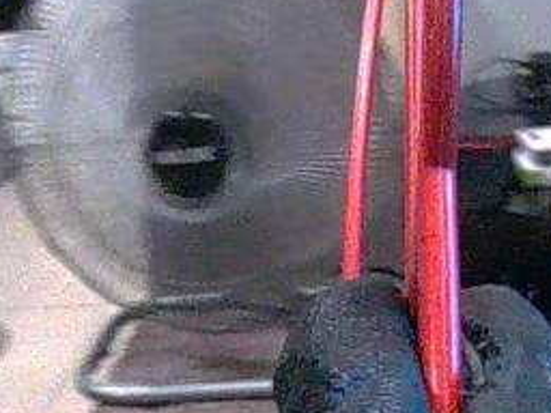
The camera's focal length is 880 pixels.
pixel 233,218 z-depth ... 98 cm
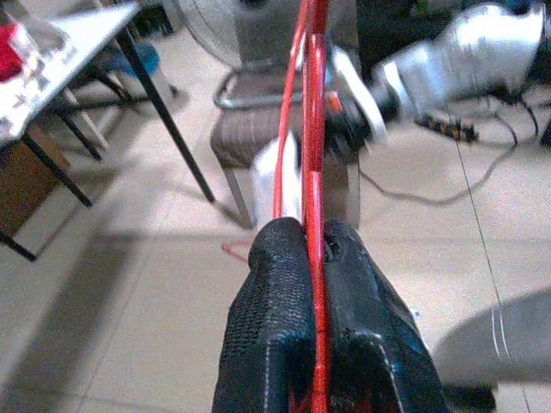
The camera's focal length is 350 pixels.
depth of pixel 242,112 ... 101 cm
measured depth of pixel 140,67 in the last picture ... 97 cm
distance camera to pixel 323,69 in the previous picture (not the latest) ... 92 cm
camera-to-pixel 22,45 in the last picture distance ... 73 cm
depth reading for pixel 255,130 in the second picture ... 96 cm
